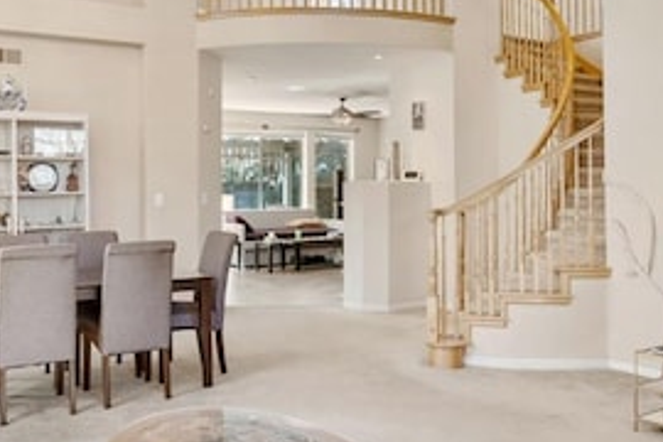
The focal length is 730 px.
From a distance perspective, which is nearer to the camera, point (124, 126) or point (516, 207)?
point (516, 207)

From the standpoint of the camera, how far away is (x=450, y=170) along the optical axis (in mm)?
7205

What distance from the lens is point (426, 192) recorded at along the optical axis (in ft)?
24.6

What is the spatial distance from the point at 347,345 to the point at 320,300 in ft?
7.64

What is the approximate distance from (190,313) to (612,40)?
11.3ft

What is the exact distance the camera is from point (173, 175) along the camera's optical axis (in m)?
6.88

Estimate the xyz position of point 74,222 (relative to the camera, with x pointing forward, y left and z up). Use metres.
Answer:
(6.60, 2.30, 0.00)

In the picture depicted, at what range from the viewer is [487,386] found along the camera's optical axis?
4.71 metres

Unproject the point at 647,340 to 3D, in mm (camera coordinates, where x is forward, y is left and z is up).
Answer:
(4880, -2098, -780)

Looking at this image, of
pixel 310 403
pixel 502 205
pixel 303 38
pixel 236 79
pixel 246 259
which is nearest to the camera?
pixel 310 403

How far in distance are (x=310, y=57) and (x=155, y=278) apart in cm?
398

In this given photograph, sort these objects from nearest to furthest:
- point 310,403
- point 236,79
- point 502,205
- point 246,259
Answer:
1. point 310,403
2. point 502,205
3. point 236,79
4. point 246,259

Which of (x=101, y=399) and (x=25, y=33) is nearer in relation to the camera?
(x=101, y=399)

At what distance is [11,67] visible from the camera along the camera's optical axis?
6.32m

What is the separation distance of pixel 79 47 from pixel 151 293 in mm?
3249

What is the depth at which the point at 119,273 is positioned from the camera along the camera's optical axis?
4244 millimetres

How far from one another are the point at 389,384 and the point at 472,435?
1.05 m

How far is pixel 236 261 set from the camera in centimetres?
1159

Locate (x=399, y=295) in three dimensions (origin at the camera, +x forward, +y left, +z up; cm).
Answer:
(749, -69, -75)

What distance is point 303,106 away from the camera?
12.7 metres

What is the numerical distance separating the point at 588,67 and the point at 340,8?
8.71 feet

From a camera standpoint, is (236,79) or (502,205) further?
(236,79)

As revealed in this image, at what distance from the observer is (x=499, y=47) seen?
743 centimetres
